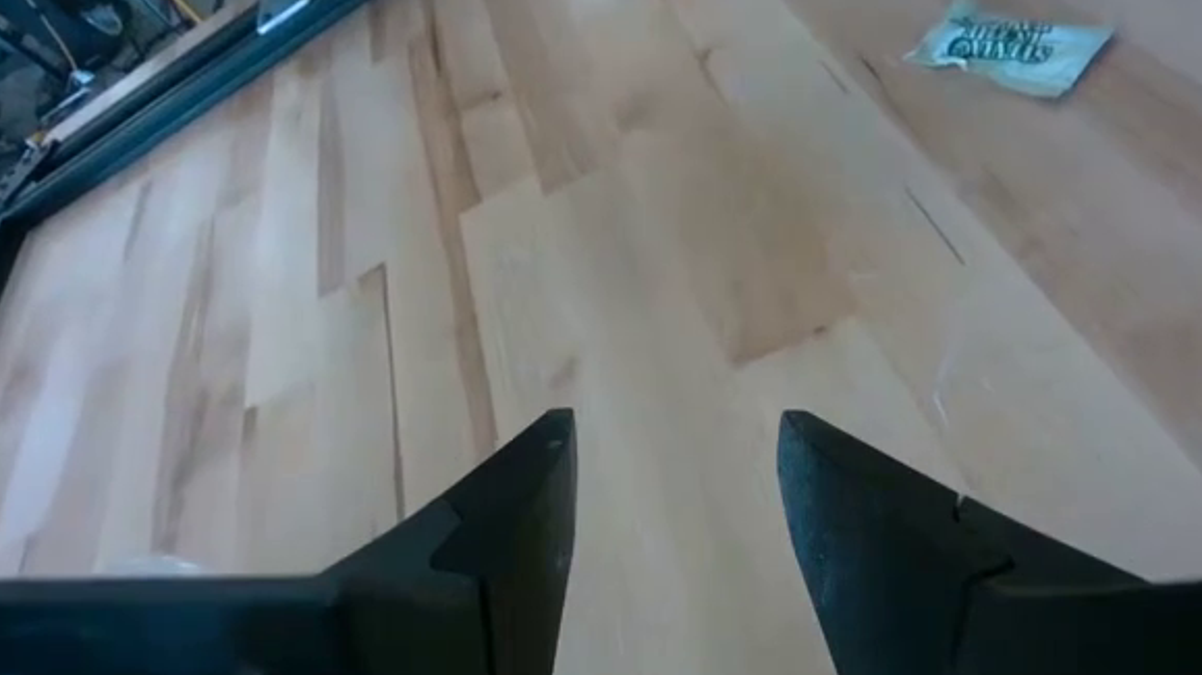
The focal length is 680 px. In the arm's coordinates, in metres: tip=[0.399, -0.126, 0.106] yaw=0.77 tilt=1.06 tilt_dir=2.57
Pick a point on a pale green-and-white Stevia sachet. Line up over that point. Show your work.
Pale green-and-white Stevia sachet: pixel (1034, 55)
Where the gripper would land: (795, 595)
Error right in the image ≈ 0.111 m
Error up in the image ≈ 0.155 m
Image right, in the arm's axes = (cos(yaw), sin(yaw)) = (cos(0.77), sin(0.77)) = (0.718, 0.696)
Image up, in the arm's axes = (-sin(yaw), cos(yaw)) = (-0.696, 0.718)
Move = error right * image right + error up * image up = 0.111 * (0.718, 0.696) + 0.155 * (-0.696, 0.718) = (-0.028, 0.189) m
Target = tip + move = (0.399, -0.126) + (-0.028, 0.189) = (0.371, 0.063) m
Distance to move = sqrt((-0.028)^2 + 0.189^2) = 0.191 m
Lined up to begin with (within 0.02 m)? 0.191 >= 0.02, so no
